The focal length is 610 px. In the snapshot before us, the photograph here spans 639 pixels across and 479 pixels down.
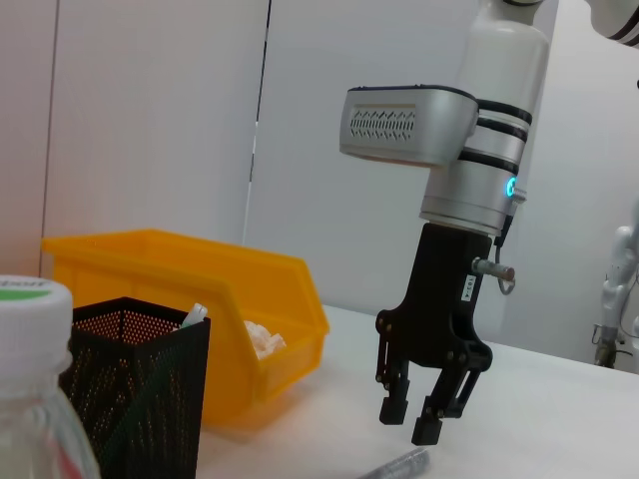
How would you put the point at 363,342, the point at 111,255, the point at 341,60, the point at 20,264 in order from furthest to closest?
the point at 341,60, the point at 363,342, the point at 20,264, the point at 111,255

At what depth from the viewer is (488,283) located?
2.767 feet

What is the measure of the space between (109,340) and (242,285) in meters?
0.267

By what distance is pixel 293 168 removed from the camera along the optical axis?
3.023ft

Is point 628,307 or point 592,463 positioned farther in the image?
point 628,307

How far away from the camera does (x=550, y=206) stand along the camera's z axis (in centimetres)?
235.1

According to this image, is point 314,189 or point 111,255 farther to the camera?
point 314,189

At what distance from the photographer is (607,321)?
2181mm

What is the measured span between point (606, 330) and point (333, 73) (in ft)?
5.759

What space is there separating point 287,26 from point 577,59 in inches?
69.16

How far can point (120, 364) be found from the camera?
326 mm

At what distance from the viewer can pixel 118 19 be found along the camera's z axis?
24.60 inches

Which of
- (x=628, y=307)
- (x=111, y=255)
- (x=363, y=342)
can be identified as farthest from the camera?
(x=628, y=307)

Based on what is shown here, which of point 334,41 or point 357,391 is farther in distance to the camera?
point 334,41

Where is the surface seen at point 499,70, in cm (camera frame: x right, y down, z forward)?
(11.6, -10.7, 37.9)

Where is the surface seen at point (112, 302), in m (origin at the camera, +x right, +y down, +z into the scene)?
(-0.132, 0.040, 0.404)

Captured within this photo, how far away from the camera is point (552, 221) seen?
7.718ft

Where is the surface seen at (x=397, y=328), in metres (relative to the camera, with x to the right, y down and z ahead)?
(0.058, 0.059, 0.416)

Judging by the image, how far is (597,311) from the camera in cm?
233.4

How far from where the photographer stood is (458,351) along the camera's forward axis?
0.391 meters

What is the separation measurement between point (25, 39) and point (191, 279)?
0.864 feet

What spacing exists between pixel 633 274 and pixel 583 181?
404mm

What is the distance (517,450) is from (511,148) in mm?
269
